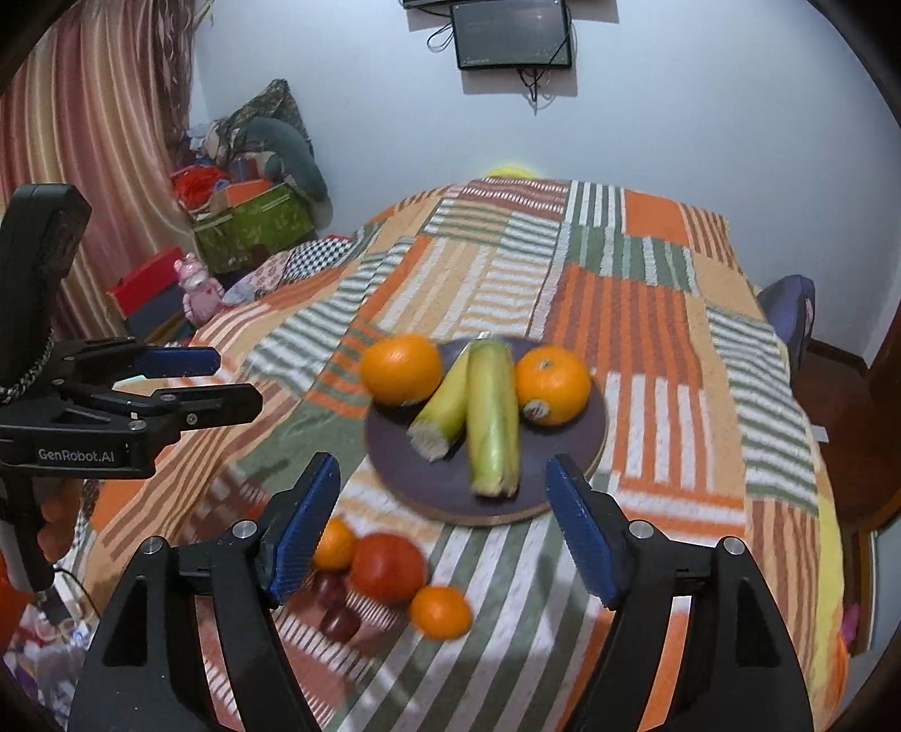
> Give the depth of the green corn cob at pixel (x=493, y=413) relative to the camera. No need to be exact.
9 inches
